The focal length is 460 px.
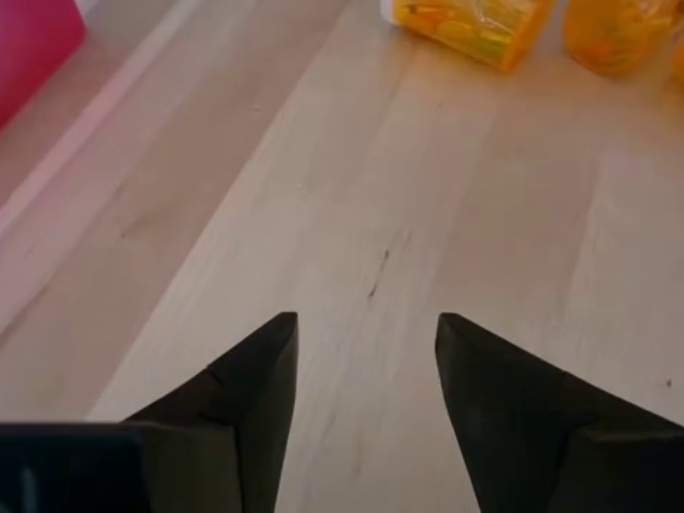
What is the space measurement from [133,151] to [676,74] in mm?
251

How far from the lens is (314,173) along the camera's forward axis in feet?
0.674

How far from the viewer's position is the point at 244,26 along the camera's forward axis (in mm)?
253

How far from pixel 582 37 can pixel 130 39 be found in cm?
23.2

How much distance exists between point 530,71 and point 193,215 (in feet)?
0.575

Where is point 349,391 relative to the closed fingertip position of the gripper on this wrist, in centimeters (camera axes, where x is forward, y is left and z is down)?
(5.1, 0.3, 2.7)

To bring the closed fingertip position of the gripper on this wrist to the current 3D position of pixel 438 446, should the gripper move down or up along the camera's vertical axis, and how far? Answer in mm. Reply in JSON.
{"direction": "down", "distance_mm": 42}

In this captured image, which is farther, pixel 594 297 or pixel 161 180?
pixel 161 180

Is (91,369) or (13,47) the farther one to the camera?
(13,47)

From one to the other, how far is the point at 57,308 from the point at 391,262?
0.135 metres

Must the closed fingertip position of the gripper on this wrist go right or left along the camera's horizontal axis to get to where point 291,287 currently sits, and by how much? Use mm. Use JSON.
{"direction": "left", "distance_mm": 26}

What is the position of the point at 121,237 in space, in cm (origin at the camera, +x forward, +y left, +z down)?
(19.4, 9.5, -0.8)

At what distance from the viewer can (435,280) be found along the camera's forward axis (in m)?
0.179

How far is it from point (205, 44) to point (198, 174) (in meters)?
0.088

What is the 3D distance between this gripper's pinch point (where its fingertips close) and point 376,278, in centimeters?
7.2

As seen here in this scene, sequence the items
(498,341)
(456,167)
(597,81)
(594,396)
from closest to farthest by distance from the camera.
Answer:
(594,396) → (498,341) → (456,167) → (597,81)

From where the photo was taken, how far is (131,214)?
199mm

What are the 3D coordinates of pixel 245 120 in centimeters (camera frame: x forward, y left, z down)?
(22.1, 4.7, -6.6)

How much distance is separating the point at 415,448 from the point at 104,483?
132 millimetres

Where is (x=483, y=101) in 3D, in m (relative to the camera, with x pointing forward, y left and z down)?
(0.220, -0.067, -0.073)

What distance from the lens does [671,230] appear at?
186 mm

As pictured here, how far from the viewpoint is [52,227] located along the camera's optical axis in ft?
0.647

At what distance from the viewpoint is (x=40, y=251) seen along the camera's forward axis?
19.2cm

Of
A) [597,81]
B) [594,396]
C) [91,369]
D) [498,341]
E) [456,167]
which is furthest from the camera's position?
[597,81]

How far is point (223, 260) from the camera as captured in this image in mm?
187

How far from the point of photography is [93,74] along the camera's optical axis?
0.241 metres
